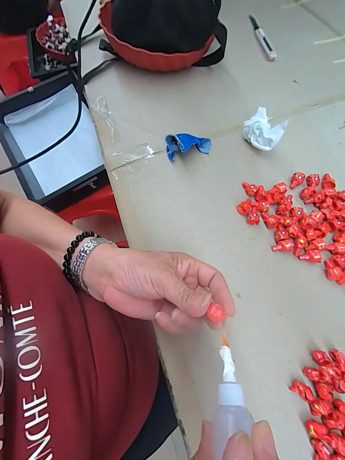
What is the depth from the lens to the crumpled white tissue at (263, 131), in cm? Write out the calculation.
Edges: (265, 107), (248, 142)
True size parallel to the image plane ≈ 6.1 cm
Apparent size = √((265 − 248)² + (142 − 107)²) = 39 px
Focal length ≈ 210 px
Distance = focal length × true size / apparent size = 210 × 6.1 / 39 = 32.8 cm
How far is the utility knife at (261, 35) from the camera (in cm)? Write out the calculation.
Edges: (249, 15), (274, 60)
True size parallel to the image plane ≈ 11.8 cm
Apparent size = √((274 − 249)² + (60 − 15)²) = 51 px
Distance = focal length × true size / apparent size = 210 × 11.8 / 51 = 48.6 cm
